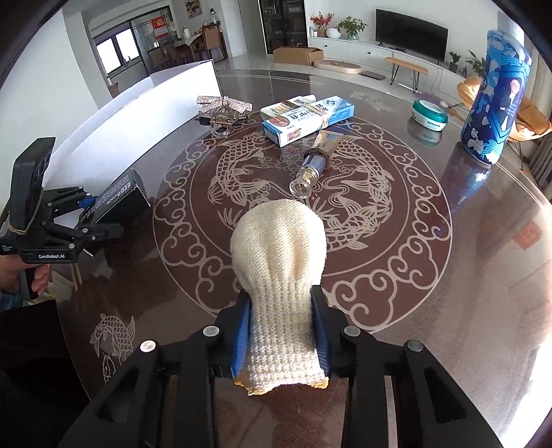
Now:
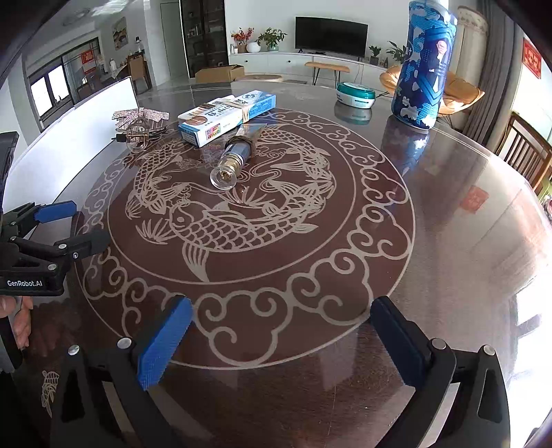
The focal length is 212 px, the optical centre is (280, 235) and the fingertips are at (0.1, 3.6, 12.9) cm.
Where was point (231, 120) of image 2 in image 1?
[311, 126]
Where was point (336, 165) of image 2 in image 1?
[397, 191]
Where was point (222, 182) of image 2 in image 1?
[298, 192]
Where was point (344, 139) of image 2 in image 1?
[410, 164]
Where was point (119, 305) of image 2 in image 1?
[195, 274]
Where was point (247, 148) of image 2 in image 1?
[323, 162]
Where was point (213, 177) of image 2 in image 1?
[292, 187]
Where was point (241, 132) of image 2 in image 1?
[319, 139]
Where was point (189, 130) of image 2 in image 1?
[272, 130]
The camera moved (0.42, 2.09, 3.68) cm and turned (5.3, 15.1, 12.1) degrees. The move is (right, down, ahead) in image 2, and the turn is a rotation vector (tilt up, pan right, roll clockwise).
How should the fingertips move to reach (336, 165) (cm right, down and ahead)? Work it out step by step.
Match in image 1: (397, 191)
Lens distortion: too large to triangulate
Estimated depth ≈ 19.4 cm
Right of the camera ≈ 5.5 cm
Down from the camera ≈ -6.9 cm
Offset = (right, down, depth) - fingertips = (5.5, -6.9, 19.4) - (0.1, 3.6, 12.9) = (5.4, -10.5, 6.5) cm
Would closing now pinch that exact spot? no
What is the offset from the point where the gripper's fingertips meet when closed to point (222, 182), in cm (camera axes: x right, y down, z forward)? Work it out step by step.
Match in image 1: (298, 192)
Lens distortion: small
Without the rotation = (298, 192) rotated by (-5.3, -15.1, -12.1) degrees = (235, 215)
Disparity in y = 215 - 182 = 33 px
Pixels from centre = 215 - 235 = -20 px
Depth = (focal length * move down - pixels from centre * move ahead) / disparity = (212 * 2.09 - (-20) * 3.68) / 33 = (443.08 - (-73.6)) / 33 = 516.68 / 33 = 15.7 cm
Right of the camera ≈ -4.5 cm
Down from the camera ≈ -4.1 cm
Offset = (right, down, depth) - fingertips = (-4.5, -4.1, 15.7) - (0.1, 3.6, 12.9) = (-4.6, -7.7, 2.8) cm
Would closing now pinch that exact spot? no
